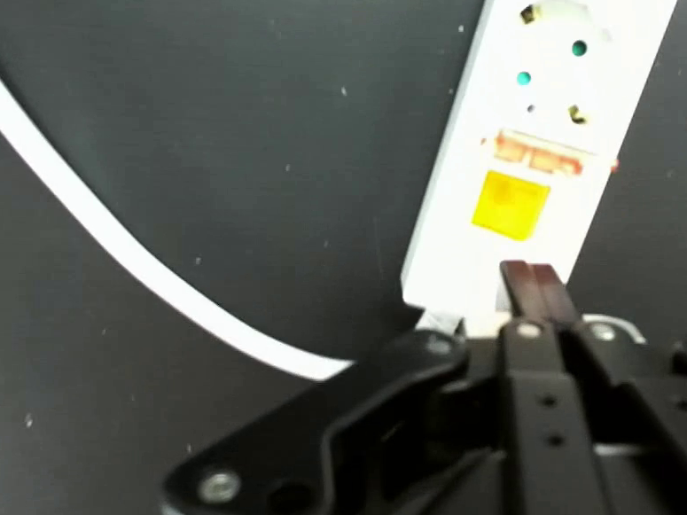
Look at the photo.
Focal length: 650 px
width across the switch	19 millimetres
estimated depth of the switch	200 millimetres
